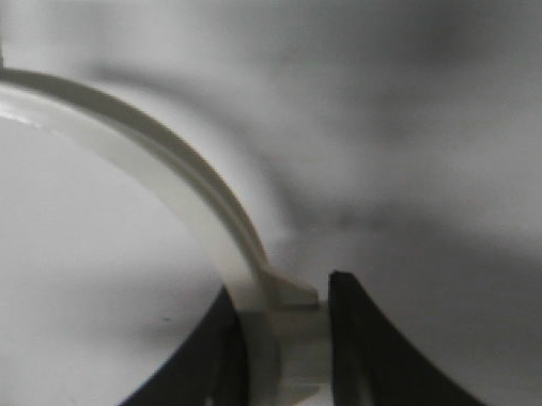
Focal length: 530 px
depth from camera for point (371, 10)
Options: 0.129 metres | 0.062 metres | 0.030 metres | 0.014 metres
0.129 metres

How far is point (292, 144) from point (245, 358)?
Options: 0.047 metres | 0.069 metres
0.069 metres

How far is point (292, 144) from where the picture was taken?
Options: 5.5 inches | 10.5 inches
5.5 inches

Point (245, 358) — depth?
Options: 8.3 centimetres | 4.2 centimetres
8.3 centimetres

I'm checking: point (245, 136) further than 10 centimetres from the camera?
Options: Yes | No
Yes

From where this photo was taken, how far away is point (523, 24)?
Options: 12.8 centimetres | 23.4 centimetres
12.8 centimetres

